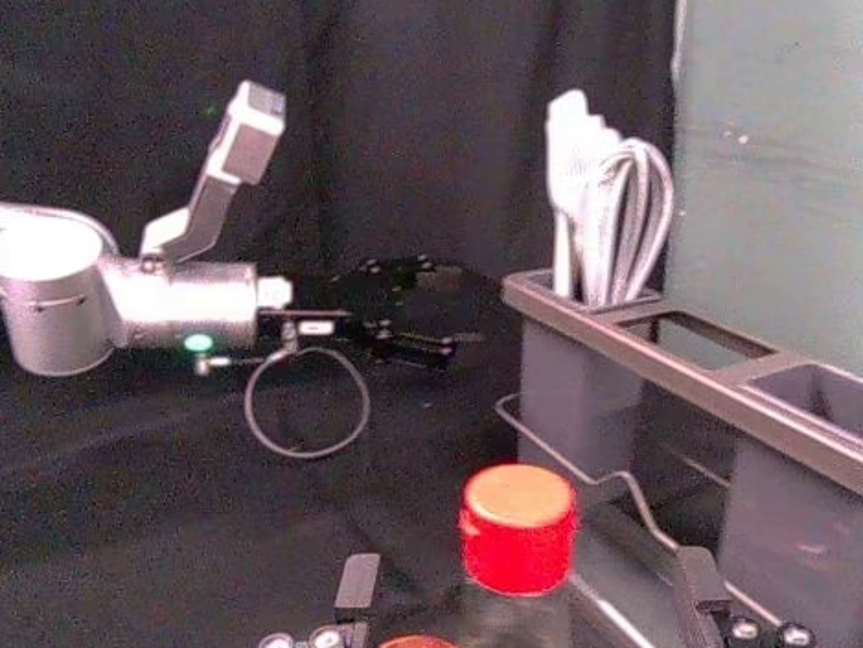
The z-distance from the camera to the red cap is 18 cm.
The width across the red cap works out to 3 cm.
